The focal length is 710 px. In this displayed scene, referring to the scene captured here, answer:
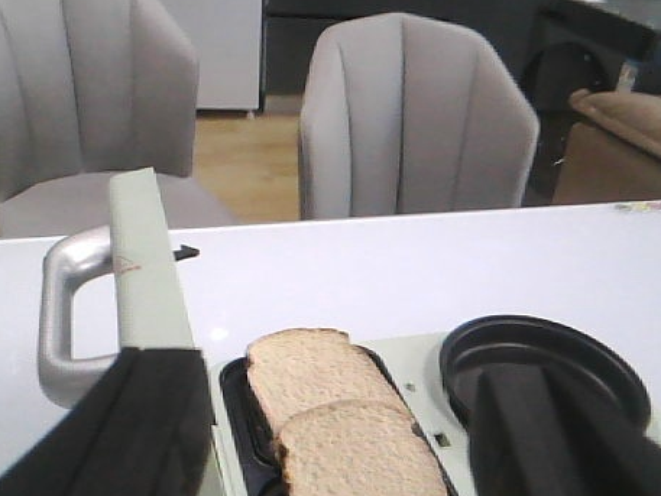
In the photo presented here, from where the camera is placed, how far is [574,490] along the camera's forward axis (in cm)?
8.5

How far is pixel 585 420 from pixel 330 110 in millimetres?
1248

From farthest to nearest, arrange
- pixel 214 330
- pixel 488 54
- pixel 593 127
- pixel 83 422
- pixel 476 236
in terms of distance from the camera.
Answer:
pixel 593 127, pixel 488 54, pixel 476 236, pixel 214 330, pixel 83 422

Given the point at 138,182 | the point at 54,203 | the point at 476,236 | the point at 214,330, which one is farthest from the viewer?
the point at 54,203

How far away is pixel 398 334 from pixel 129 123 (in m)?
1.13

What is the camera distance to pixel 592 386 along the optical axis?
0.60 metres

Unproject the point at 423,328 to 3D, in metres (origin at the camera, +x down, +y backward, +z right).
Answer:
(0.085, -0.740, 0.097)

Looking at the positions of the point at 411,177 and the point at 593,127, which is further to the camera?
the point at 593,127

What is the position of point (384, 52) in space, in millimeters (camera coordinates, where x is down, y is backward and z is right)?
(-380, -1376, 104)

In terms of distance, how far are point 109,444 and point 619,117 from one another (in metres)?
1.86

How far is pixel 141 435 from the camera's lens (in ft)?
0.30

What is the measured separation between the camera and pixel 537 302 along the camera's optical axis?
0.81 meters

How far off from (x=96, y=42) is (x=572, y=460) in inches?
65.00

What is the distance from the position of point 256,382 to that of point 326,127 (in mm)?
826

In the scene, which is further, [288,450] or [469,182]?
[469,182]

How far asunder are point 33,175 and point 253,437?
127.3 centimetres

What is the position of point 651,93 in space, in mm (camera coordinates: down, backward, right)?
(-437, -1996, 907)

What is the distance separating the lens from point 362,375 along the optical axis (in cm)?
55.6

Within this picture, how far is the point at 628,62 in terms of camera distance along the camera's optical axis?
1977 mm

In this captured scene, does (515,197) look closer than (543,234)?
No

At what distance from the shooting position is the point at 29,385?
2.047 feet

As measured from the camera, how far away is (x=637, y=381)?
57.8 cm

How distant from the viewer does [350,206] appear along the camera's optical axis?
1.42 metres
